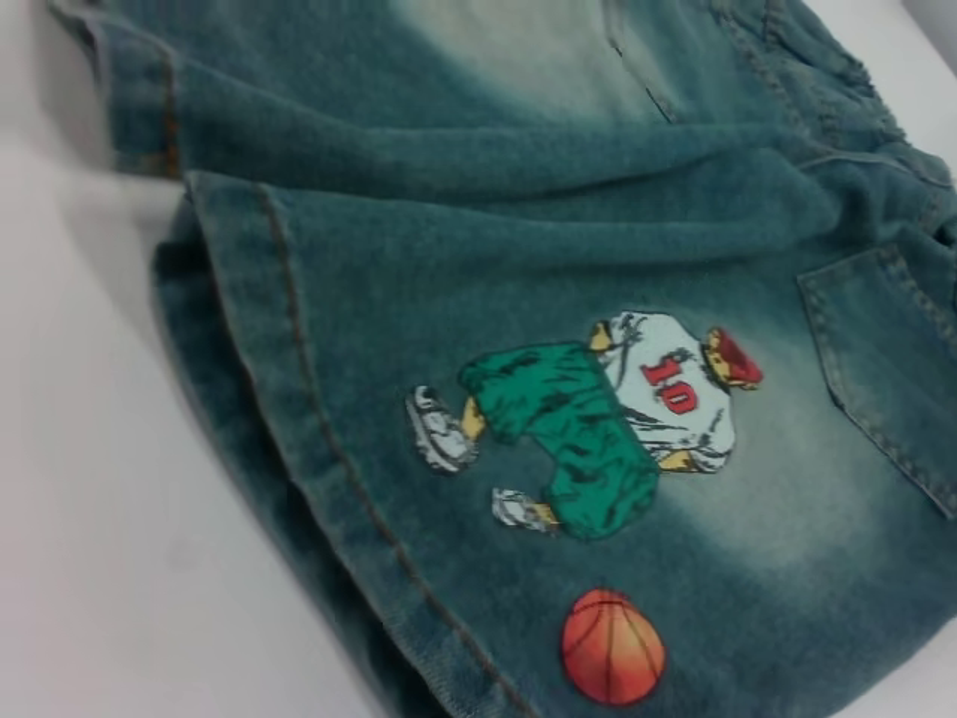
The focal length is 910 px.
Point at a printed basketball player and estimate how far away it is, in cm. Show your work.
Location: (612, 418)
Edges: (568, 345), (624, 525)
Size in the image = √((624 - 568)² + (525 - 345)²) = 189 px
True size ≈ 5.8 cm
Distance = focal length · true size / size in the image = 910 · 5.8 / 189 = 27.9 cm
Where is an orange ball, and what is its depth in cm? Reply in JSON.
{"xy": [612, 645], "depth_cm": 22.4}
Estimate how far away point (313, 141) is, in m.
0.230
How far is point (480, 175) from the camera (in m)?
0.268
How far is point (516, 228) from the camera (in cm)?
25.5
